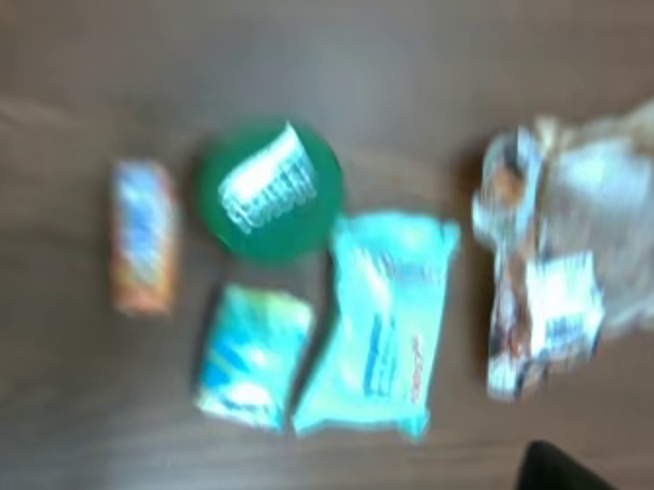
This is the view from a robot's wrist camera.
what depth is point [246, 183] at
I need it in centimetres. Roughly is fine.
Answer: Its depth is about 27cm.
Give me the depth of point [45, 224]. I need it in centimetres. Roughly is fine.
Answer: It's 34cm away.
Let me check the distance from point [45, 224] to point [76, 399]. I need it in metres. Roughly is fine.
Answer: approx 0.10m
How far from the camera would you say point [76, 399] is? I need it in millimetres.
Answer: It's roughly 351mm from the lens.
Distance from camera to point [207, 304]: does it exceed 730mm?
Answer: no
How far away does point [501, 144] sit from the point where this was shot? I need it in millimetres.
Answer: Looks like 367mm.
